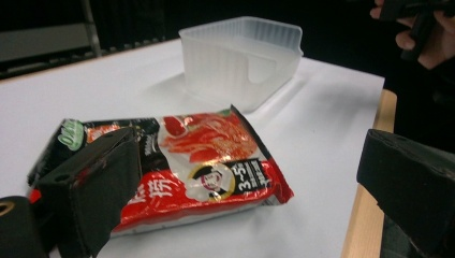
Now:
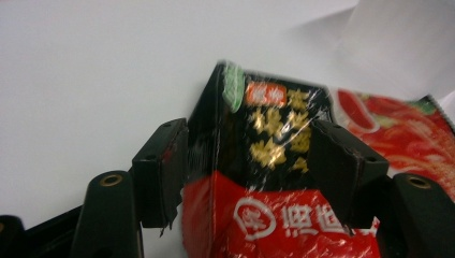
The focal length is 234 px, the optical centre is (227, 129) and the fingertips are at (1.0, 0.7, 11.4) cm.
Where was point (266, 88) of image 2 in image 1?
[101, 129]
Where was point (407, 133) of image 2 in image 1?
[202, 130]
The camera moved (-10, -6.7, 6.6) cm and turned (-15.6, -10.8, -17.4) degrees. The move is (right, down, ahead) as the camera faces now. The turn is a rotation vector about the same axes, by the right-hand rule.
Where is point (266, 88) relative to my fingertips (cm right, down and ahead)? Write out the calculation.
In image 1: (101, 129)
Lens distortion: small
With the camera's turn undone = (101, 129) rotated by (15.6, 10.8, 17.4) degrees = (163, 36)
Parallax in x = 163 - 266 = -103 px
Pixels from centre = 163 - 227 = -64 px
Depth = (focal length * move right - pixels from centre * move ahead) / parallax = (234 * (-10) - (-64) * 6.6) / (-103) = (-2340 - (-422.4)) / (-103) = -1917.6 / (-103) = 18.6 cm
Right of the camera = (x - centre x) * depth / focal length = (266 - 227) * 18.6 / 234 = 3.1 cm
Down from the camera = (y - centre y) * depth / focal length = (88 - 129) * 18.6 / 234 = -3.3 cm
Offset = (right, down, depth) - fingertips = (3.1, -3.3, 18.6) - (1.0, 0.7, 11.4) = (2.1, -4.0, 7.2) cm
Between the fingers? no
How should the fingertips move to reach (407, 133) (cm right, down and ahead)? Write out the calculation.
In image 1: (202, 130)
Lens distortion: small
With the camera's turn undone = (202, 130) rotated by (15.6, 10.8, 17.4) degrees = (257, 65)
Parallax in x = 257 - 407 = -150 px
Pixels from centre = 257 - 227 = 30 px
Depth = (focal length * move right - pixels from centre * move ahead) / parallax = (234 * (-10) - 30 * 6.6) / (-150) = (-2340 - 198) / (-150) = -2538 / (-150) = 16.9 cm
Right of the camera = (x - centre x) * depth / focal length = (407 - 227) * 16.9 / 234 = 13.0 cm
Down from the camera = (y - centre y) * depth / focal length = (133 - 129) * 16.9 / 234 = 0.3 cm
Offset = (right, down, depth) - fingertips = (13.0, 0.3, 16.9) - (1.0, 0.7, 11.4) = (12.0, -0.4, 5.5) cm
Between the fingers? no
